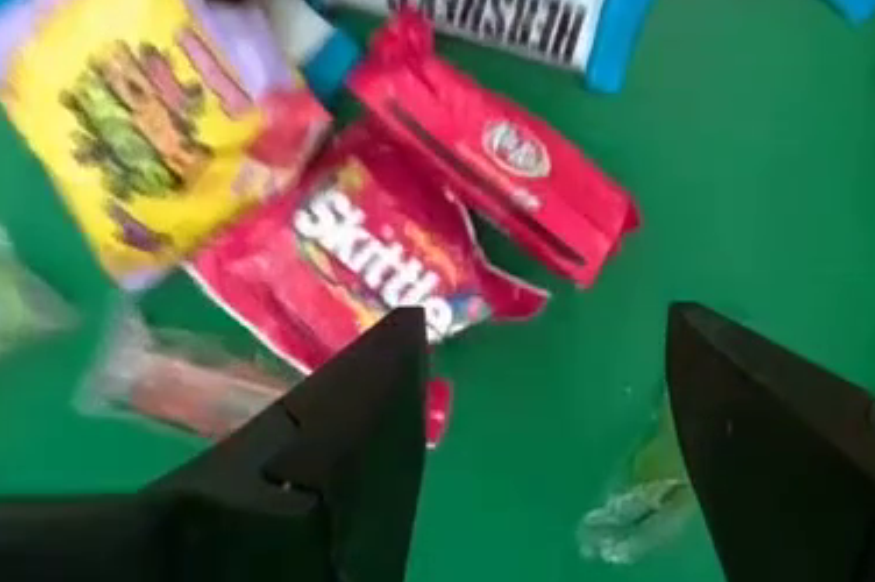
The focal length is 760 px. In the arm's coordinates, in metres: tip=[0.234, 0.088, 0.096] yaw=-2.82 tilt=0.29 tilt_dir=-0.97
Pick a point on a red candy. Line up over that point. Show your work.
Red candy: pixel (510, 166)
Where the gripper would land: (538, 267)
Gap right in the image ≈ -0.007 m
Gap up in the image ≈ 0.027 m
Image right, in the arm's axes = (cos(yaw), sin(yaw)) = (cos(-2.82), sin(-2.82)) = (-0.949, -0.316)
Image up, in the arm's axes = (-sin(yaw), cos(yaw)) = (0.316, -0.949)
Move = gap right × image right + gap up × image up = -0.007 × (-0.949, -0.316) + 0.027 × (0.316, -0.949) = (0.015, -0.023) m
New position = tip + move = (0.234, 0.088) + (0.015, -0.023) = (0.249, 0.065) m
Length of the move = √(0.015² + (-0.023)²) = 0.027 m
Lined up to begin with (within 0.02 m)? 0.027 ≥ 0.02, so no
